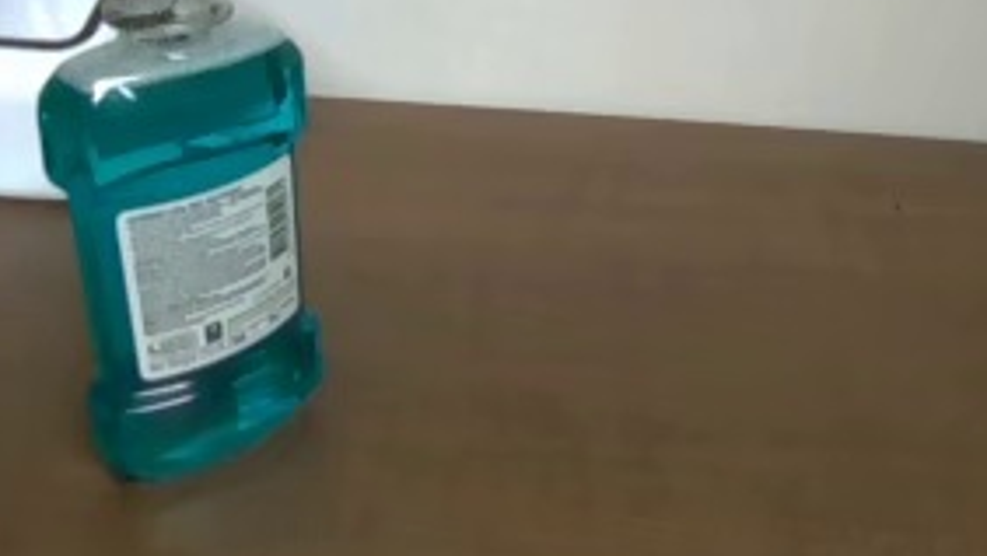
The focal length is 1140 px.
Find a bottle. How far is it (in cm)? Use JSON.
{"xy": [173, 110], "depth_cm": 30.5}
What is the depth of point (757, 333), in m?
0.45
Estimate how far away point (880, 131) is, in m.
0.64
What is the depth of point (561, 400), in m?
0.41
